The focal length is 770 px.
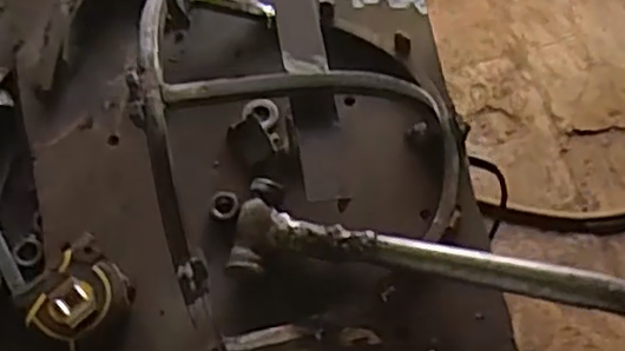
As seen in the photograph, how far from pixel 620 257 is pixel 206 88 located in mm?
1138

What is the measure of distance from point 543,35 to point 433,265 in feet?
3.771

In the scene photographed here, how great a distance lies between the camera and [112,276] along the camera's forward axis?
18.15 inches

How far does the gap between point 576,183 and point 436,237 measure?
3.304 feet

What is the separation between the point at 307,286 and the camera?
0.467m

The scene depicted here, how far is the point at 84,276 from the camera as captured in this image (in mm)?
459

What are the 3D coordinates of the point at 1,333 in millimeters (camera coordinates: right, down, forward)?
(-191, 98, 482)

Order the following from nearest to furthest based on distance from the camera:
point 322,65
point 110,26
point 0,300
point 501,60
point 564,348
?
point 322,65 → point 0,300 → point 110,26 → point 564,348 → point 501,60

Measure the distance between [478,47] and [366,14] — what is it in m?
0.970

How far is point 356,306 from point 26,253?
22.2 centimetres

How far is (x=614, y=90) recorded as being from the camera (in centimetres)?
146.0

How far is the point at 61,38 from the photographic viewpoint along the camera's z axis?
547 mm

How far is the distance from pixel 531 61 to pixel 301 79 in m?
1.140

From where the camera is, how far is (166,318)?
0.475 meters

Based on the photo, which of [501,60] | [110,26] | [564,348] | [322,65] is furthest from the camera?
[501,60]

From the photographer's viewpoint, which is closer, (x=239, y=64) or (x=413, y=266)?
(x=413, y=266)

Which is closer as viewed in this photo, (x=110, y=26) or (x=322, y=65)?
(x=322, y=65)

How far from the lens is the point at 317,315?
46.8 cm

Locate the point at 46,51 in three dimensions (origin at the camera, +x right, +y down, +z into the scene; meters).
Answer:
(-0.187, -0.088, 0.545)

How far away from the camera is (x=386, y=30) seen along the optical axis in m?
0.546

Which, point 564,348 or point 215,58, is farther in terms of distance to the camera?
point 564,348

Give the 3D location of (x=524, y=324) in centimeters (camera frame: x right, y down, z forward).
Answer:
(36.2, 25.5, 130.4)

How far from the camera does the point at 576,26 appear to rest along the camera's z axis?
1499 mm
